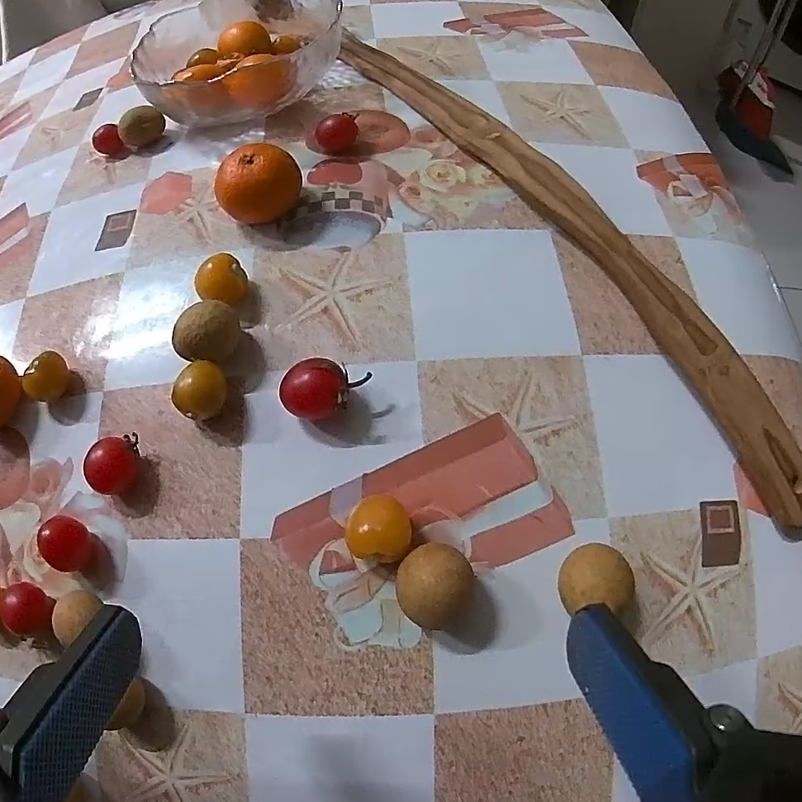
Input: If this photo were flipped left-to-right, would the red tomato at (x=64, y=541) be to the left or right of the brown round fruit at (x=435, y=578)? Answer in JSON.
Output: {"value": "right"}
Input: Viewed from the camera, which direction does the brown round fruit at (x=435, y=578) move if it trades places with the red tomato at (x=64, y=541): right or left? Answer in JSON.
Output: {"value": "left"}
